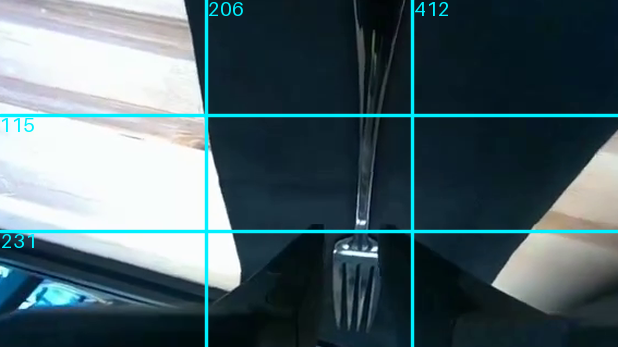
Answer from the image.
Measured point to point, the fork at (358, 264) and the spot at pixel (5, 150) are 0.199 m apart.
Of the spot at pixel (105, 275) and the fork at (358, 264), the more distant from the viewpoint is the spot at pixel (105, 275).
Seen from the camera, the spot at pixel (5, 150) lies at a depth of 0.197 m.
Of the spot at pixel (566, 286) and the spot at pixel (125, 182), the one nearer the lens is the spot at pixel (566, 286).
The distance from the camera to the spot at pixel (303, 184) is 0.140 m.
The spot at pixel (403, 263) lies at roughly 0.076 m from the camera.
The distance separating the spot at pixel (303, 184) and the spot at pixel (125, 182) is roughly 0.106 m.
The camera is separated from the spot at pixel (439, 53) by 0.096 m.
